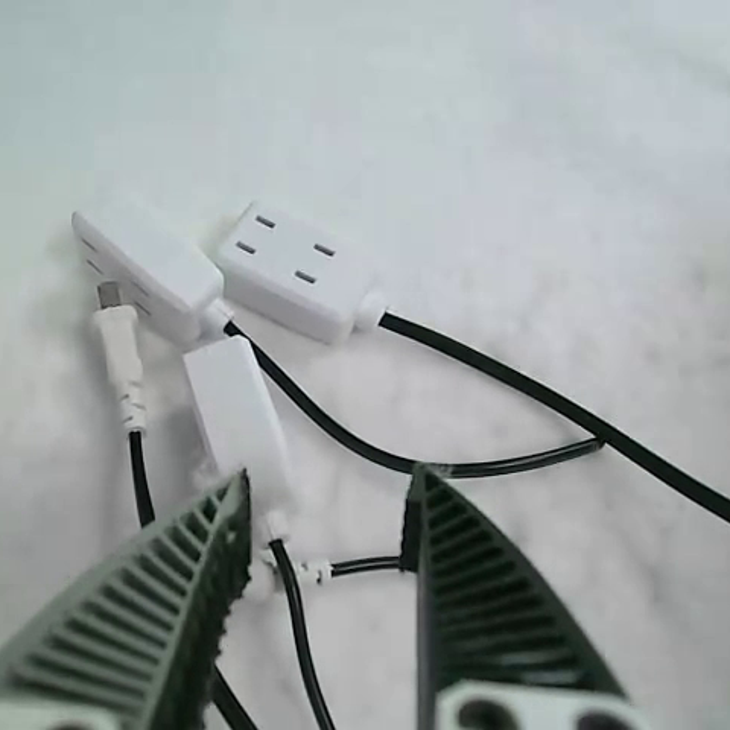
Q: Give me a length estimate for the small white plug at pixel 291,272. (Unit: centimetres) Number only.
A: 4.9
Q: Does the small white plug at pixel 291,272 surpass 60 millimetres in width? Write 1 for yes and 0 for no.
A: 0
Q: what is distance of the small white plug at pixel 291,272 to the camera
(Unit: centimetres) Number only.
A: 19.1
